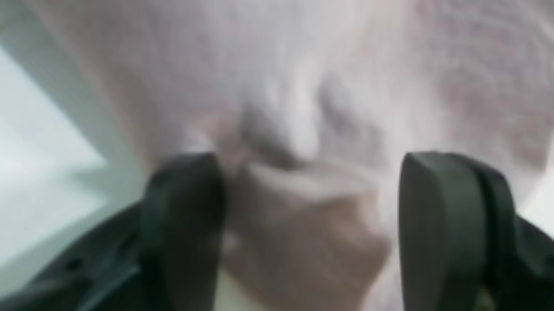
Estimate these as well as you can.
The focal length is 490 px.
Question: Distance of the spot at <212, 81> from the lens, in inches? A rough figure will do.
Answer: 5 in.

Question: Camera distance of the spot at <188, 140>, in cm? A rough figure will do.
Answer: 12 cm.

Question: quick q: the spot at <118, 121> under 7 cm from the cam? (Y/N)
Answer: N.

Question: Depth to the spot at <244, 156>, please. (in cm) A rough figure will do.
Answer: 11 cm.

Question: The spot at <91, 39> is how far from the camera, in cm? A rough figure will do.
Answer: 11 cm.

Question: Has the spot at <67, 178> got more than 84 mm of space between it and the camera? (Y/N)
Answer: Y.

